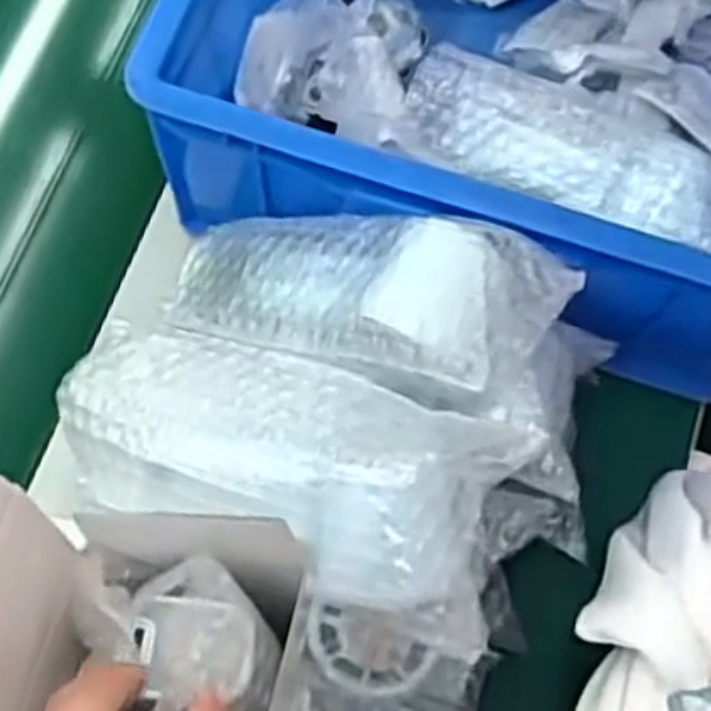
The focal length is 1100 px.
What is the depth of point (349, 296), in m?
0.492
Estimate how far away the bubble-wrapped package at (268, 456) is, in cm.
45.7
